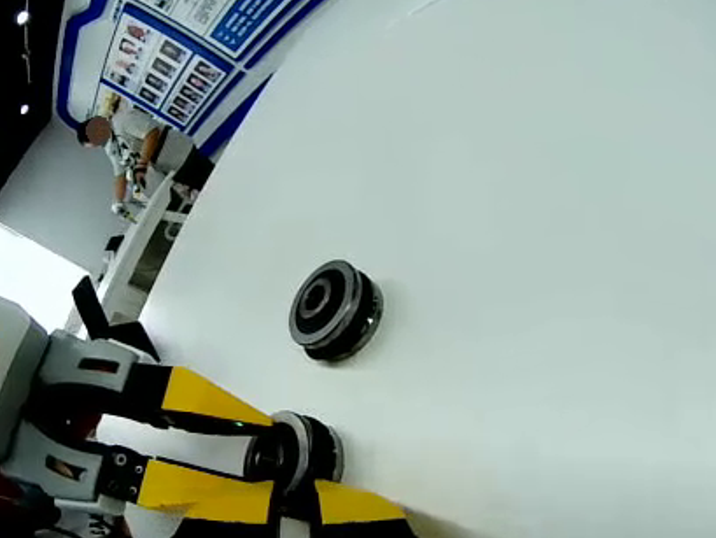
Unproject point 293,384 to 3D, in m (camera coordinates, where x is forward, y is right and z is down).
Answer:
(0.174, -0.031, 0.057)

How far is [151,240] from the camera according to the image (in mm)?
2043

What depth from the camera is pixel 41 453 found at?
0.333ft

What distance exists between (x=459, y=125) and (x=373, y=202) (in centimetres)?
6.7

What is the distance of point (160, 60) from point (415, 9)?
295.4cm

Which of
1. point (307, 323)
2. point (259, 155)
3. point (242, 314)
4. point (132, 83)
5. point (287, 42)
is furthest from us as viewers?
point (132, 83)

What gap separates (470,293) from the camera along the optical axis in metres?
0.132

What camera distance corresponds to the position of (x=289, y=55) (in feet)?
2.769

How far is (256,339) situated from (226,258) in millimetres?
145

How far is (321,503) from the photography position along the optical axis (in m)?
0.083

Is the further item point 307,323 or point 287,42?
point 287,42

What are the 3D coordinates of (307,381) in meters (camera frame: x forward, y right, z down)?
(0.168, -0.023, 0.053)

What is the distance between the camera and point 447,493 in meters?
0.096

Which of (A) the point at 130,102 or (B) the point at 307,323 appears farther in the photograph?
(A) the point at 130,102

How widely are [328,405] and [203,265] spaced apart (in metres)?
0.294

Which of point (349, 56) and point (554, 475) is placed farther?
point (349, 56)

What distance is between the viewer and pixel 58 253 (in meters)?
3.149

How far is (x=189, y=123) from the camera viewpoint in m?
3.066

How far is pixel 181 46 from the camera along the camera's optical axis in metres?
2.234

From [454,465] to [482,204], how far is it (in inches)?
4.01

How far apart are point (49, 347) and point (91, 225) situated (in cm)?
437.1

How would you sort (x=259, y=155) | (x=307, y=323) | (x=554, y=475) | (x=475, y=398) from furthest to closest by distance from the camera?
(x=259, y=155), (x=307, y=323), (x=475, y=398), (x=554, y=475)

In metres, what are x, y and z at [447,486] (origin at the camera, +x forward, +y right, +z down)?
(0.097, 0.030, 0.065)
